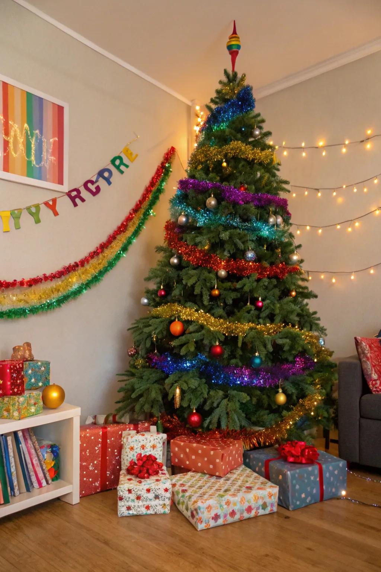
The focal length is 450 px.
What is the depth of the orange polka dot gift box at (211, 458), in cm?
214.6
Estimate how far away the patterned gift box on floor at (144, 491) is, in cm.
189.7
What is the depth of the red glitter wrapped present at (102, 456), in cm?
218.4
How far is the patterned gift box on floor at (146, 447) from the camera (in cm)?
213.5
